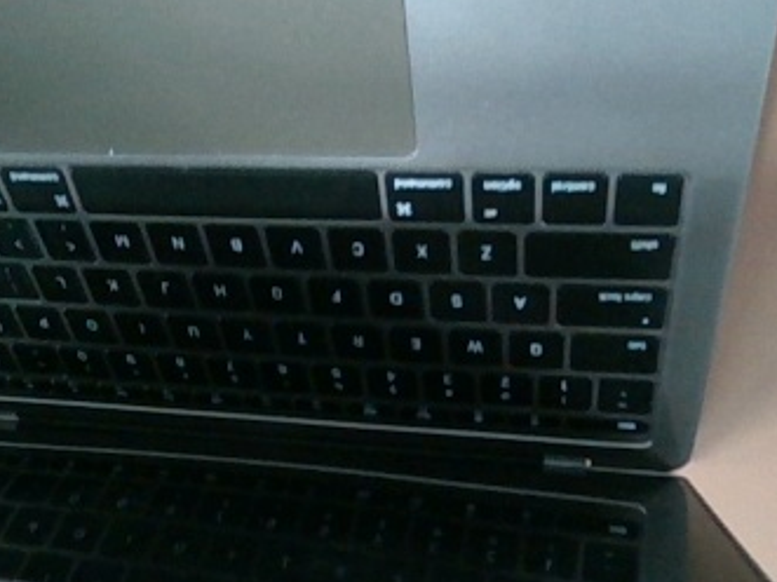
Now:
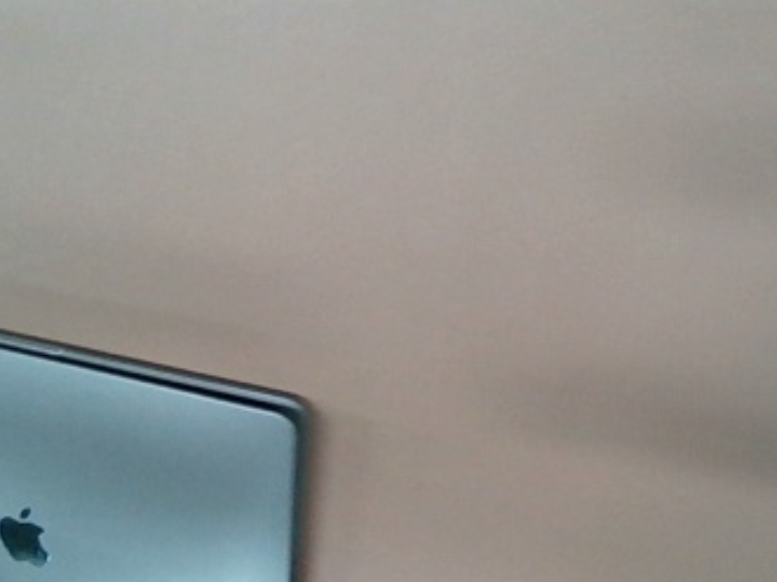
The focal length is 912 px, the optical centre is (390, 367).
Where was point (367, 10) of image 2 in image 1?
out of view
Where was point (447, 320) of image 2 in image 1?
out of view
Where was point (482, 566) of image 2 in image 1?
out of view
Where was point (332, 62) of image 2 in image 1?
out of view
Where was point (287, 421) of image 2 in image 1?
out of view
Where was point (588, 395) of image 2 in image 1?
out of view
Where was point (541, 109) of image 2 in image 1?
out of view
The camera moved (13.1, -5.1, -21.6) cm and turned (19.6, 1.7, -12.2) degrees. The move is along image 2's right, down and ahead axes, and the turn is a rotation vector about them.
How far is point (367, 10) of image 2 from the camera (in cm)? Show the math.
Match in image 1: out of view, so can't triangulate
Estimated depth ≈ 34.6 cm
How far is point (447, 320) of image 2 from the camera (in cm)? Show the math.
Match in image 1: out of view, so can't triangulate
Estimated depth ≈ 38.4 cm
